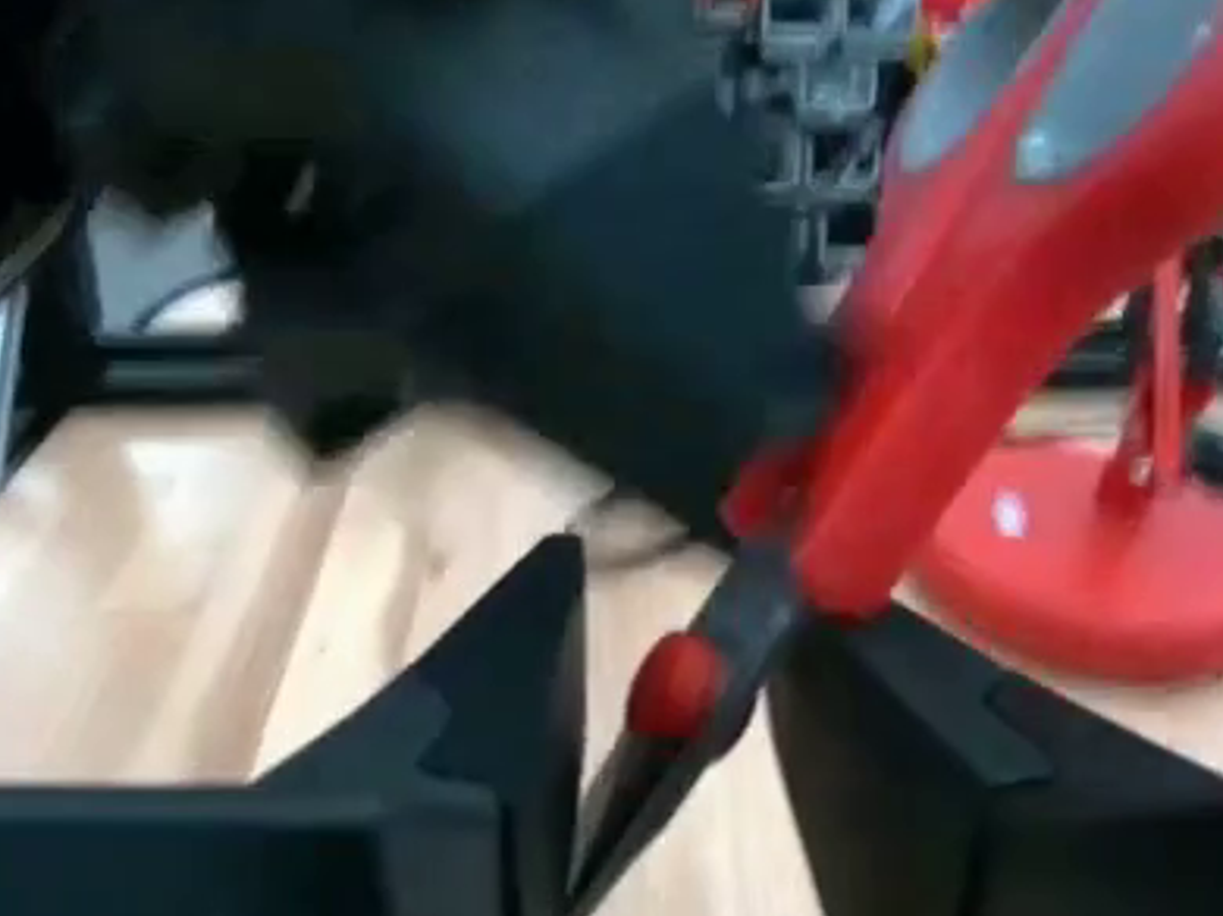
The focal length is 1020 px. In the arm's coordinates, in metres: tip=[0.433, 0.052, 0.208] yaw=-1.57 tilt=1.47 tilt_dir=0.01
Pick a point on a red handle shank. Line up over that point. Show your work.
Red handle shank: at (820, 475)
Where the gripper would land: (667, 574)
Error right in the picture ≈ 0.012 m
Error up in the picture ≈ -0.013 m (as if seen from straight overhead; perspective puts the point's pixel above the landing spot)
Picture right, in the arm's axes = (cos(yaw), sin(yaw)) = (cos(-1.57), sin(-1.57)) = (0.001, -1.000)
Picture up, in the arm's axes = (-sin(yaw), cos(yaw)) = (1.000, 0.001)
Move = error right · picture right + error up · picture up = 0.012 · (0.001, -1.000) + (-0.013) · (1.000, 0.001) = (-0.013, -0.012) m
Goal = tip + move = (0.433, 0.052) + (-0.013, -0.012) = (0.420, 0.040) m
Length of the move = √((-0.013)² + (-0.012)²) = 0.018 m
Lined up already (within 0.02 m)? 0.018 < 0.02, so yes
